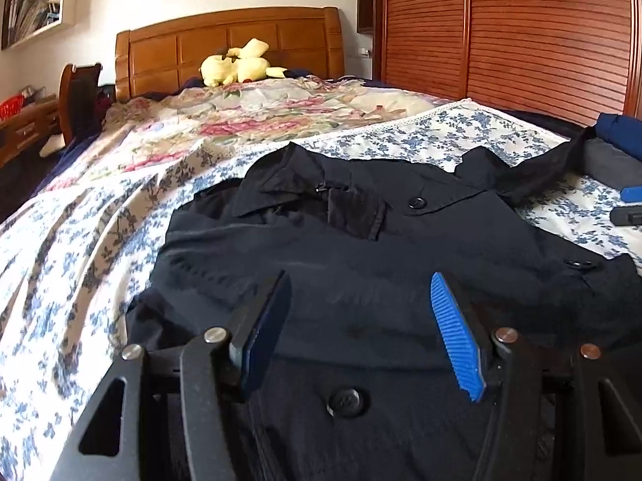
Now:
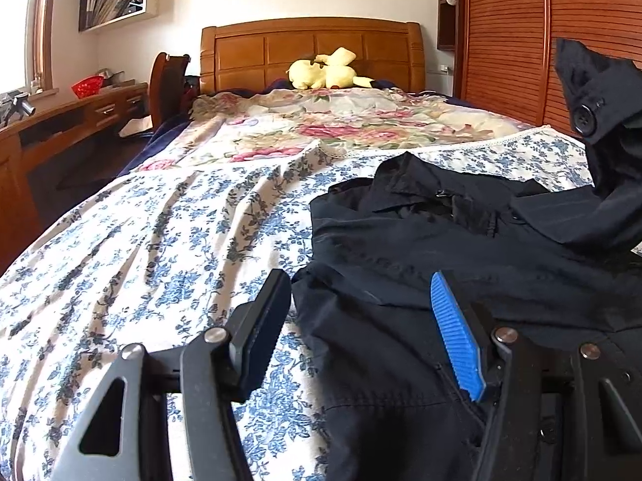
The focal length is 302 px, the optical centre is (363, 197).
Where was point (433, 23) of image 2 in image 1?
[353, 7]
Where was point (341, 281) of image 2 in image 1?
[172, 309]
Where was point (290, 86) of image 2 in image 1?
[201, 84]
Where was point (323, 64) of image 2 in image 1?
[235, 58]
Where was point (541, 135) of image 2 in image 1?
[459, 109]
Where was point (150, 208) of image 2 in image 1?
[41, 234]
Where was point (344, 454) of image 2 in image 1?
out of view
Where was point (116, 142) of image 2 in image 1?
[41, 162]
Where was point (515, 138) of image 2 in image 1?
[429, 115]
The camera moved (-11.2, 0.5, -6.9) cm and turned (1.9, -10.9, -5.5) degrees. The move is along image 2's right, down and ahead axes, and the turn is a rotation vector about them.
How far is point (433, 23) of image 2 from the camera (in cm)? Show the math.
Same point in image 1: (353, 7)
Lens distortion: too large to triangulate
Estimated depth ≈ 190.1 cm
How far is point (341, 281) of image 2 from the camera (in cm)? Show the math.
Same point in image 1: (172, 309)
Lens distortion: too large to triangulate
Estimated depth ≈ 30.8 cm
